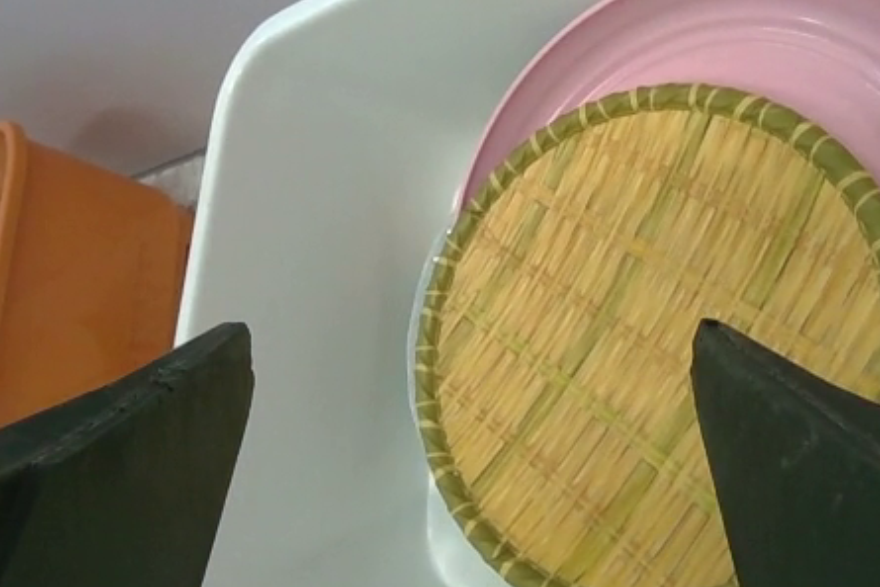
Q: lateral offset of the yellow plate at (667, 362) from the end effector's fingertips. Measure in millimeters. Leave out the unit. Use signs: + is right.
63

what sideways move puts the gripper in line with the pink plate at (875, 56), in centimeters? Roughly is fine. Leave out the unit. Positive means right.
11

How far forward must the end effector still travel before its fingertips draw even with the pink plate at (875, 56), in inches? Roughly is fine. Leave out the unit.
4

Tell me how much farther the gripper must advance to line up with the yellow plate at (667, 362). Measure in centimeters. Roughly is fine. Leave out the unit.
5

